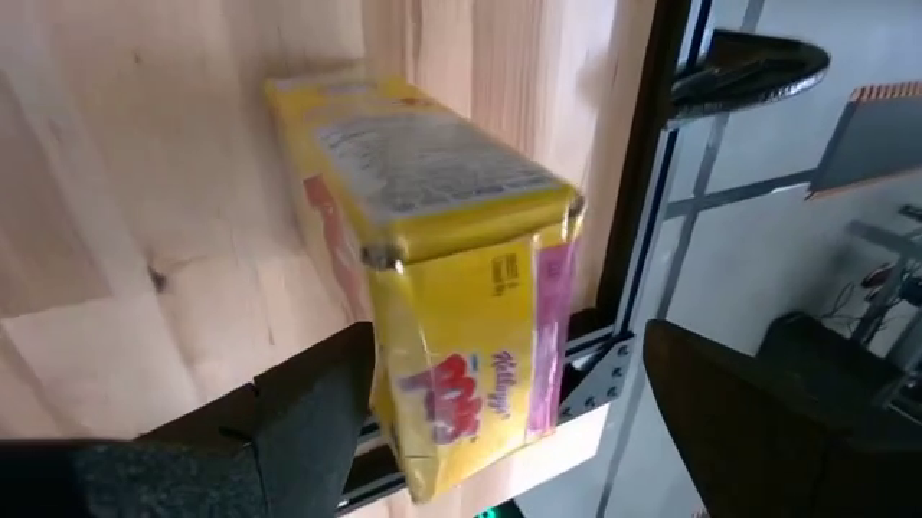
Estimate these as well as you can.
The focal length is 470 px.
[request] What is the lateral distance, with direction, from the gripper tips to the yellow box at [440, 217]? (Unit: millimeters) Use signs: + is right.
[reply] -15
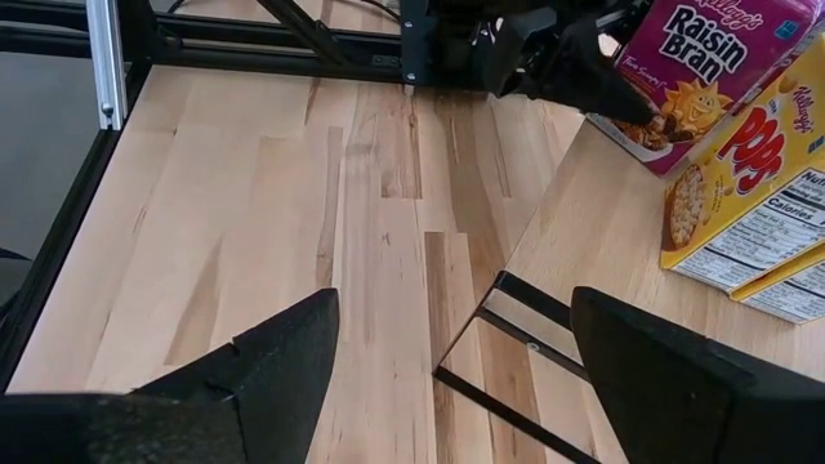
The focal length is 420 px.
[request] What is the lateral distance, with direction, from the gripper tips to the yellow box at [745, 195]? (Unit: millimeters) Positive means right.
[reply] 149
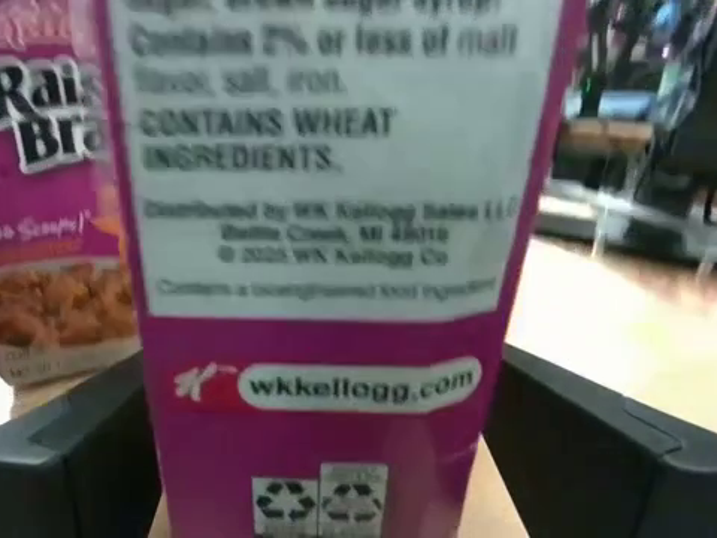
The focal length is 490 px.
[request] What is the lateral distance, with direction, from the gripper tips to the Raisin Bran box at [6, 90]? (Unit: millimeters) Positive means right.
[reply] -86
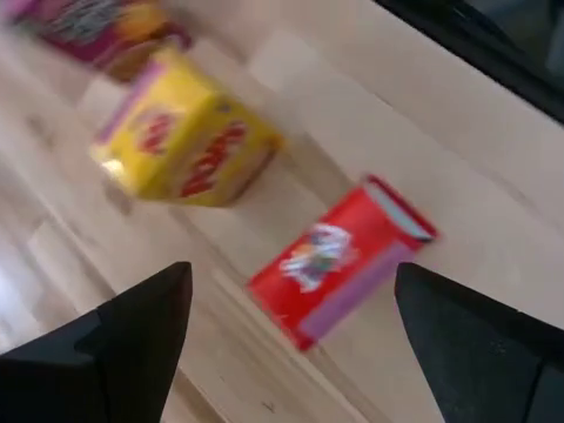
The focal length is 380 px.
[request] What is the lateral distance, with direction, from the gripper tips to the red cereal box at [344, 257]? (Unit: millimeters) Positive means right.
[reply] 22
